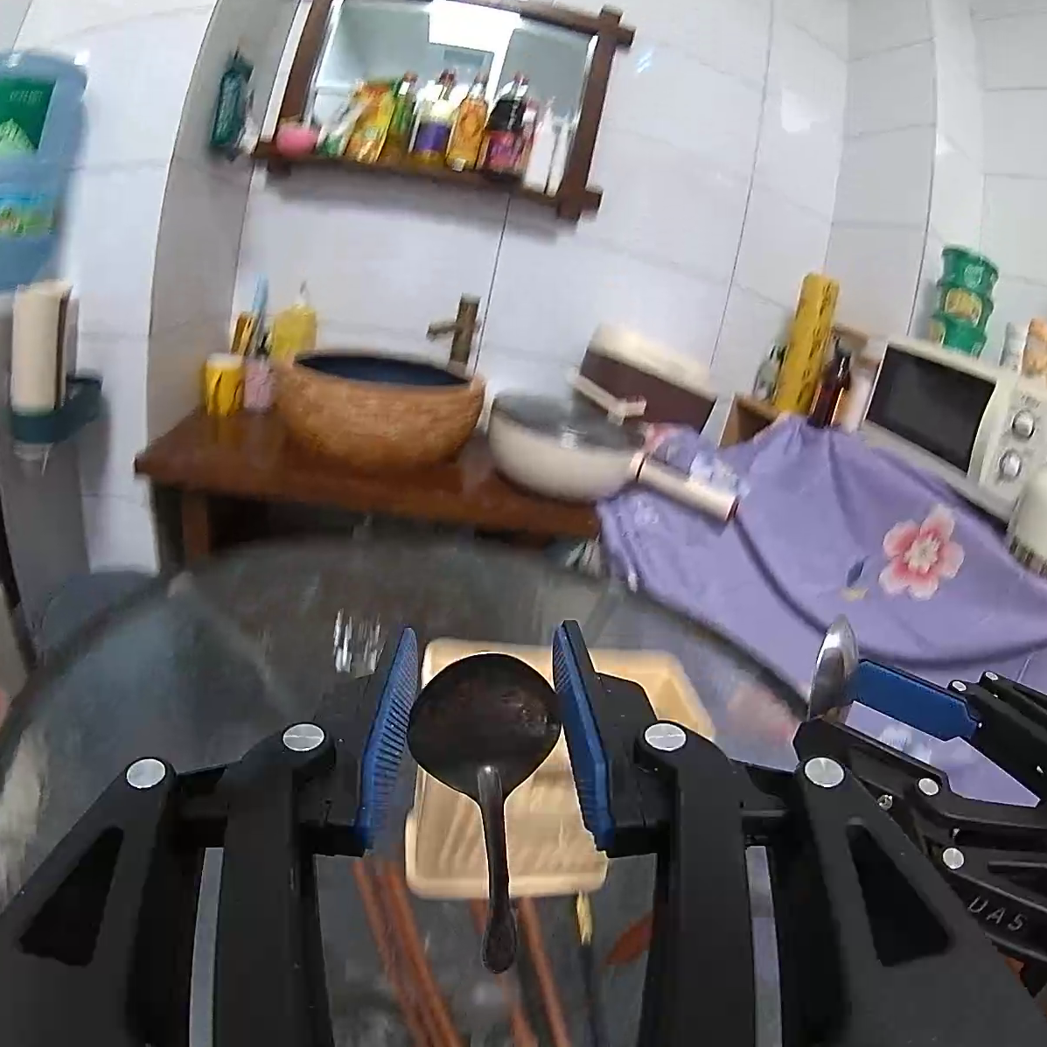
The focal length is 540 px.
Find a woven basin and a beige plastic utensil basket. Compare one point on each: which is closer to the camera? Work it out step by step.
Woven basin: at (364, 409), depth ≈ 79.8 cm
Beige plastic utensil basket: at (554, 859), depth ≈ 26.3 cm
Compare the depths: 26.3 < 79.8
Closer to the camera: beige plastic utensil basket
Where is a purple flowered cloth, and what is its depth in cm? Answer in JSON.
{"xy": [835, 527], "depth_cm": 84.5}
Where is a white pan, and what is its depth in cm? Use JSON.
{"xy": [558, 449], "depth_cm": 84.2}
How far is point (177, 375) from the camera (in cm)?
87.4
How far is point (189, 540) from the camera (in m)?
0.84
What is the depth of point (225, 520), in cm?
88.7
